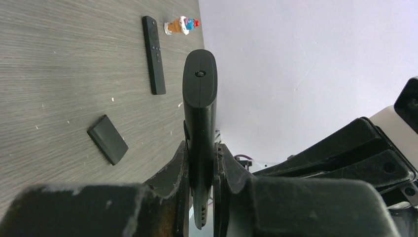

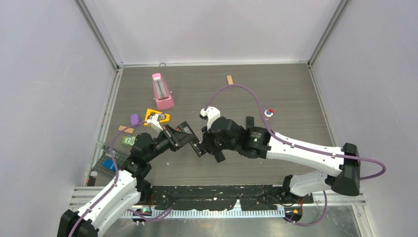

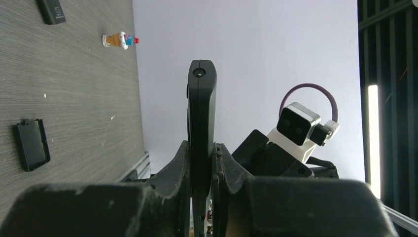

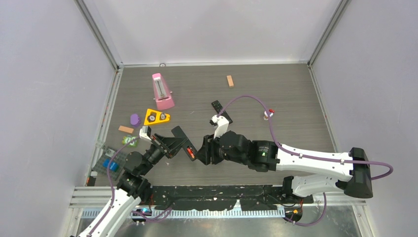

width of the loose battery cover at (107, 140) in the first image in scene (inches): 1.4
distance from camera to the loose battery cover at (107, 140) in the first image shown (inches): 11.5
